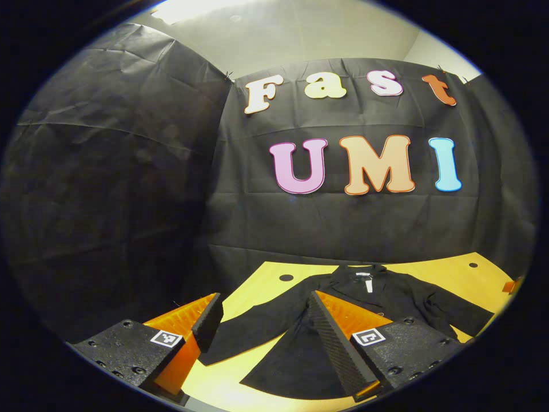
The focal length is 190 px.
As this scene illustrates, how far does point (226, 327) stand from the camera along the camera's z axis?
1.087 feet

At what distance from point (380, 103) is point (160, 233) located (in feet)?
4.018

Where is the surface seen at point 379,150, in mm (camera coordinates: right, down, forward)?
(490, -294, 708)

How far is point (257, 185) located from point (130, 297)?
86.6 cm

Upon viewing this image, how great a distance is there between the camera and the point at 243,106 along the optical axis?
40.06 inches

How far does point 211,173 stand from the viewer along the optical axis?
993mm

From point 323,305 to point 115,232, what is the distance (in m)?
0.609

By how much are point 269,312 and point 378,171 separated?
76.5 centimetres

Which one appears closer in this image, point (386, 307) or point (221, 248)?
point (386, 307)

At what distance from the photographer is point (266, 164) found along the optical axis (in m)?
0.975

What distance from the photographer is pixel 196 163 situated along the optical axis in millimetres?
844

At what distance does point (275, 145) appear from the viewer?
0.947m

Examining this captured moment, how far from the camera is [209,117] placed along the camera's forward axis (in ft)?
2.935

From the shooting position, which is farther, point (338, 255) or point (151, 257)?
point (338, 255)

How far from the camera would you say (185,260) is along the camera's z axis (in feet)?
2.516

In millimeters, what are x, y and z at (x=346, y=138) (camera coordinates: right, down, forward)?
(351, -370, 772)
